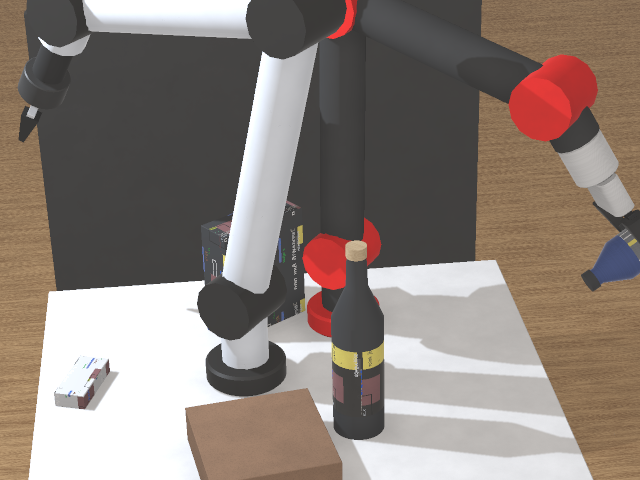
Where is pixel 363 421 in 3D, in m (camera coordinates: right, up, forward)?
(0.063, -0.264, 2.213)

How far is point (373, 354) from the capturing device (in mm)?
2168

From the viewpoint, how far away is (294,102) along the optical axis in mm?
2095

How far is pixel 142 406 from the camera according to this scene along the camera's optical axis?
2.320 metres

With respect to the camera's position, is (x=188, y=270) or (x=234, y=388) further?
(x=188, y=270)

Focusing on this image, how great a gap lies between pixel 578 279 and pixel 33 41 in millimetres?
1822

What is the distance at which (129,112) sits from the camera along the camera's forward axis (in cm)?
275.7

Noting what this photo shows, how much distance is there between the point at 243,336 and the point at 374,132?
65.4 cm

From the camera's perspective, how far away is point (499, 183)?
452.2 cm

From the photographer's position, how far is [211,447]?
2.122m

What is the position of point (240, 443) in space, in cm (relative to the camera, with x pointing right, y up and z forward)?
(-11.1, -28.4, 212.9)

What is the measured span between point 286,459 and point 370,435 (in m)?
0.181

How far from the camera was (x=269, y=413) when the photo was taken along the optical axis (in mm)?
2194

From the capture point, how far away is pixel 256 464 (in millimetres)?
2084

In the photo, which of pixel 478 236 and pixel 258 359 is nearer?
pixel 258 359

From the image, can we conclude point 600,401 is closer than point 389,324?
No

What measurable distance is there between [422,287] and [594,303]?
4.442 ft
